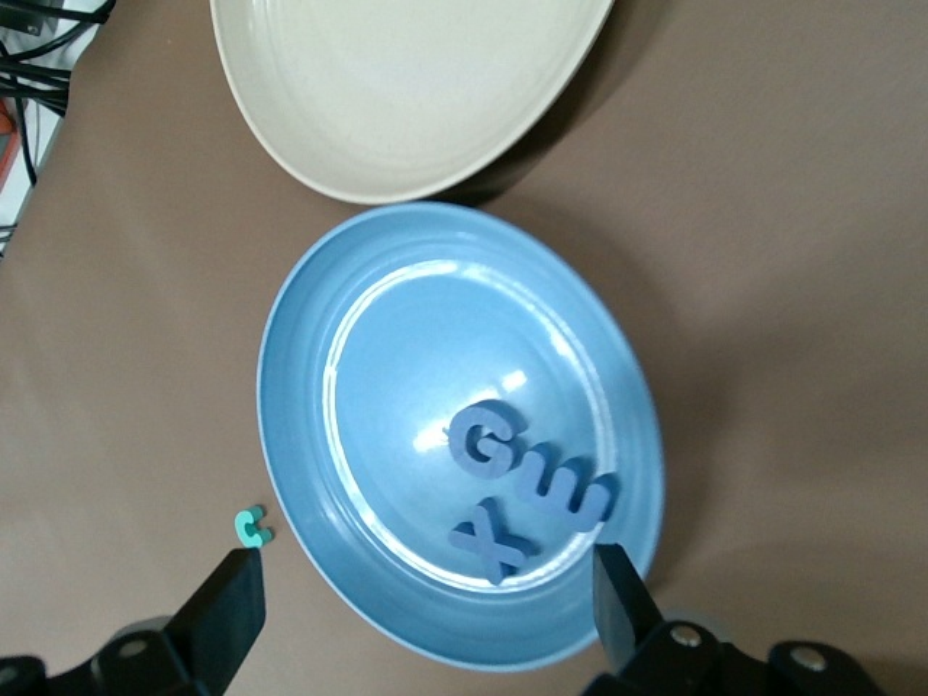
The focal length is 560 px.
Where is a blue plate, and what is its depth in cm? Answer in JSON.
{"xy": [364, 479], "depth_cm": 28.2}
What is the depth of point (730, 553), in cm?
20.2
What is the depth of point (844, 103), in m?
0.163
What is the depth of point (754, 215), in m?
0.181
